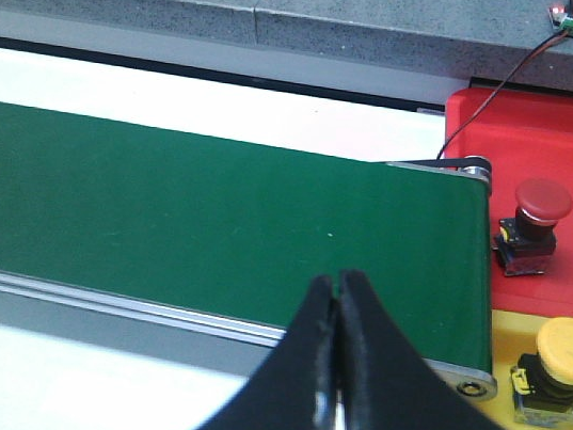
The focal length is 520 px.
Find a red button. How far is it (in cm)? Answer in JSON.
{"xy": [545, 200], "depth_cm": 37.0}
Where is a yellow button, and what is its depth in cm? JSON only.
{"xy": [572, 351], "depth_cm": 28.8}
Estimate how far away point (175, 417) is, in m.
0.33
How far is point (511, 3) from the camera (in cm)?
54.4
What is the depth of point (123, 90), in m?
0.57
